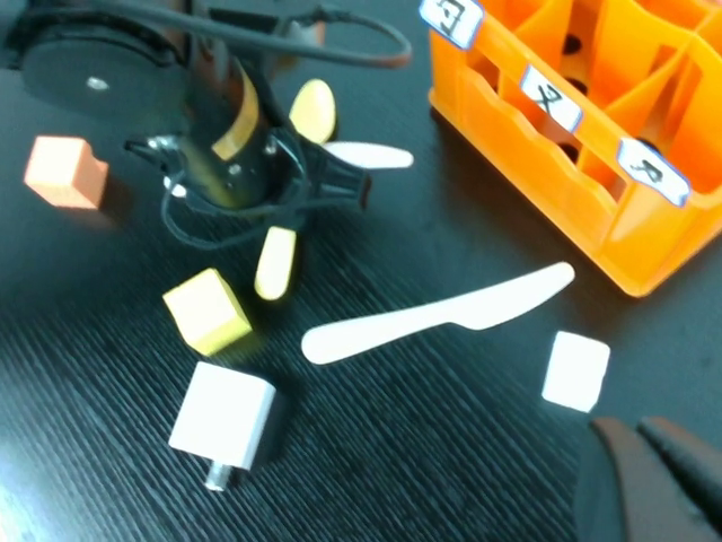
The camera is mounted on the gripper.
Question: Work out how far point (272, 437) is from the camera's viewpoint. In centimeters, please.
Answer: Close to 41.1 cm.

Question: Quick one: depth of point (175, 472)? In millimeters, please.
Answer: Somewhere near 411 mm.

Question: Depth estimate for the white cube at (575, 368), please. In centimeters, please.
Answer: Estimated at 39.9 cm.

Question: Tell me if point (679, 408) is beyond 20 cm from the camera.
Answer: yes

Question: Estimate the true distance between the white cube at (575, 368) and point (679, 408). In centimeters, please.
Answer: 6.0 cm or so.

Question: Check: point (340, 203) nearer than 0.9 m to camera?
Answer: yes

